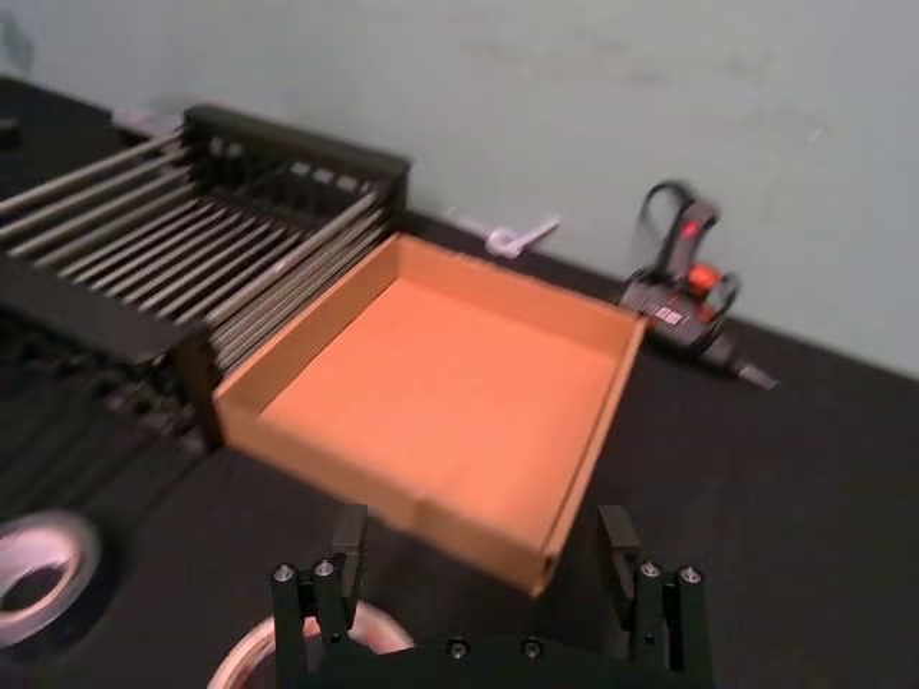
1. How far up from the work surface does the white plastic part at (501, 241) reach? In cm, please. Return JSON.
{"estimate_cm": 2.0}
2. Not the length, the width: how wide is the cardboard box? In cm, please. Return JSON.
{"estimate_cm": 20.0}
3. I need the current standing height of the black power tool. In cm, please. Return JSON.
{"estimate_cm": 8.5}
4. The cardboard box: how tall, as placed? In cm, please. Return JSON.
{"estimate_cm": 3.8}
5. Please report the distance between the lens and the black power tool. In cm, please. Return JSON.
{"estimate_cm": 40.5}
